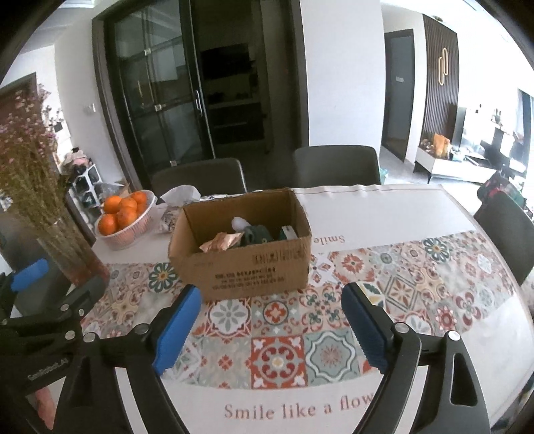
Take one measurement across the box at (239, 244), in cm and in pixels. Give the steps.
Actual size ~ 20.3 cm
Edge pixels: (232, 197), (248, 296)
Size in the image = sqrt((248 - 232)**2 + (296 - 197)**2) = 100 px
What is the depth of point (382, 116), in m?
1.212
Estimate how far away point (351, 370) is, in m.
0.270
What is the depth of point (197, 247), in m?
0.465
